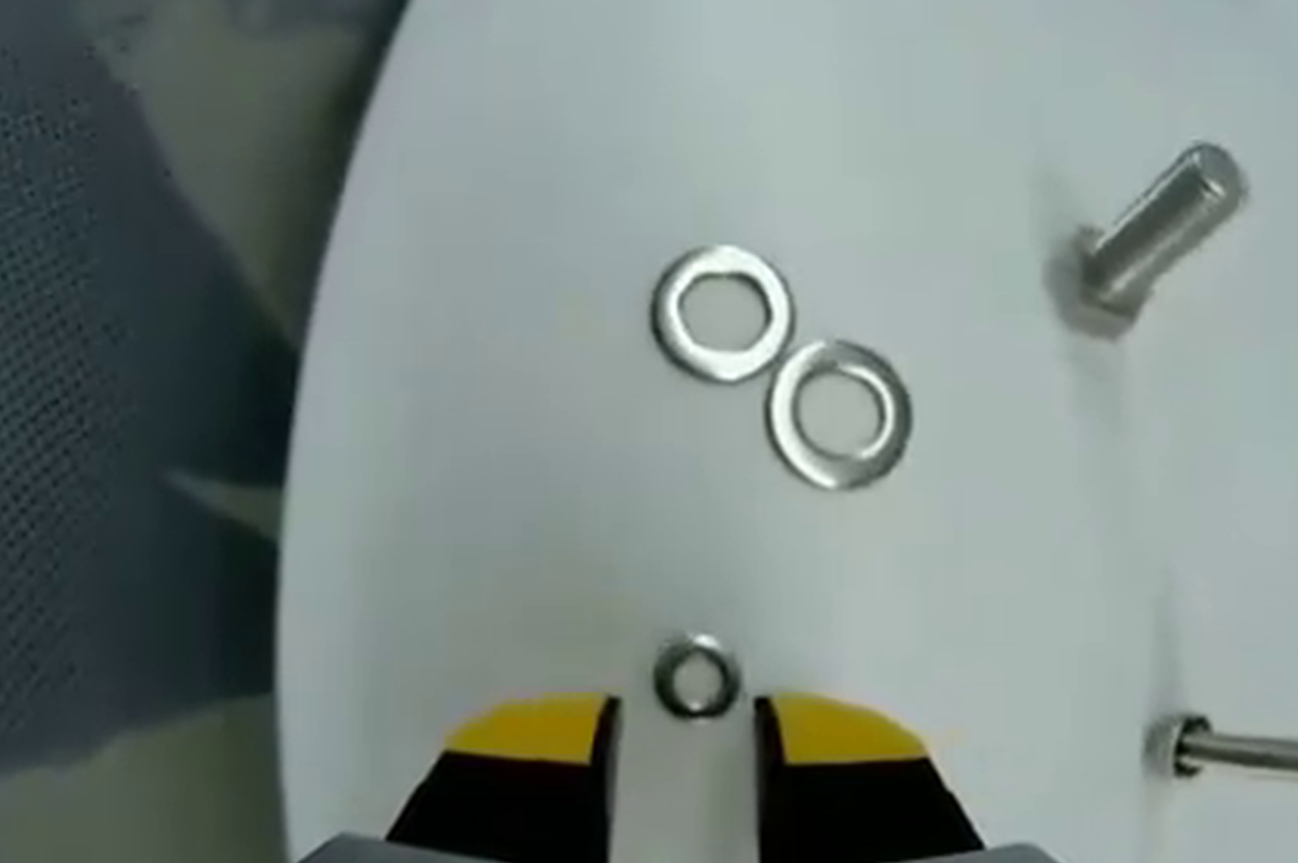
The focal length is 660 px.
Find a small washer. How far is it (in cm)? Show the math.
Position in the image: (721, 262)
Opposite edges: (673, 264), (769, 361)
Size in the image = sqrt((769 - 673)^2 + (361 - 264)^2) = 136 px
Real size: about 3.4 cm
Depth = focal length * real size / size in the image = 660 * 3.4 / 136 = 16.5 cm
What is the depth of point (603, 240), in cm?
16.4
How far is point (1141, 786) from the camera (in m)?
0.119
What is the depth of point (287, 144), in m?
0.180
